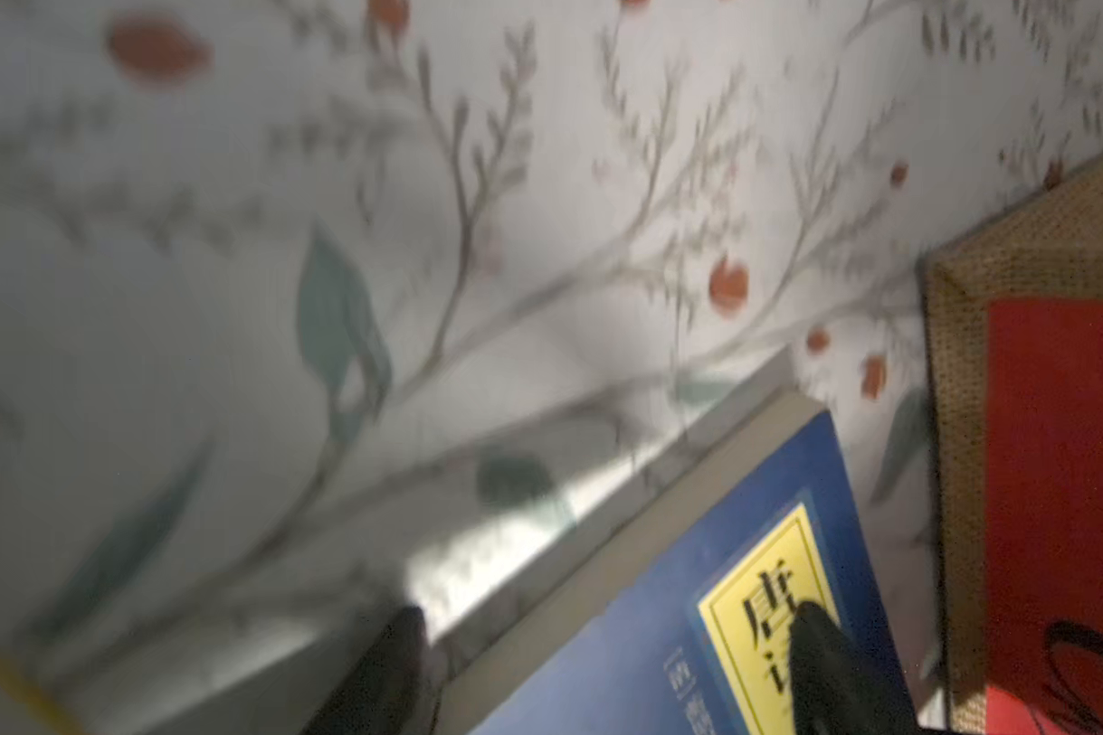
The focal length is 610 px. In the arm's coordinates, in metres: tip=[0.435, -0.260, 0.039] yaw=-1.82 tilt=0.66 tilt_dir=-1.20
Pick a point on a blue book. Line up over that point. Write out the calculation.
Blue book: pixel (614, 721)
Going straight down, the gripper lands at: (570, 597)
Offset right in the picture ≈ 0.008 m
Offset up in the picture ≈ -0.023 m
Picture right, in the arm's axes = (cos(yaw), sin(yaw)) = (cos(-1.82), sin(-1.82)) = (-0.247, -0.969)
Picture up, in the arm's axes = (-sin(yaw), cos(yaw)) = (0.969, -0.247)
Move = offset right × picture right + offset up × picture up = 0.008 × (-0.247, -0.969) + (-0.023) × (0.969, -0.247) = (-0.024, -0.002) m
New position = tip + move = (0.435, -0.260) + (-0.024, -0.002) = (0.411, -0.262) m
Length of the move = √((-0.024)² + (-0.002)²) = 0.024 m
Lined up to begin with (within 0.02 m)? 0.024 ≥ 0.02, so no
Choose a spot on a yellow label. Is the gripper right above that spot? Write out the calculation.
Yellow label: pixel (777, 578)
Going straight down, the gripper lands at: (570, 597)
Offset right in the picture ≈ 0.047 m
Offset up in the picture ≈ -0.009 m (as if seen from straight overhead; perspective puts the point's pixel above the landing spot)
Picture right, in the arm's axes = (cos(yaw), sin(yaw)) = (cos(-1.82), sin(-1.82)) = (-0.247, -0.969)
Picture up, in the arm's axes = (-sin(yaw), cos(yaw)) = (0.969, -0.247)
Move = offset right × picture right + offset up × picture up = 0.047 × (-0.247, -0.969) + (-0.009) × (0.969, -0.247) = (-0.020, -0.043) m
New position = tip + move = (0.435, -0.260) + (-0.020, -0.043) = (0.415, -0.303) m
Length of the move = √((-0.020)² + (-0.043)²) = 0.047 m
Lined up (within 0.02 m)? 0.047 ≥ 0.02, so no
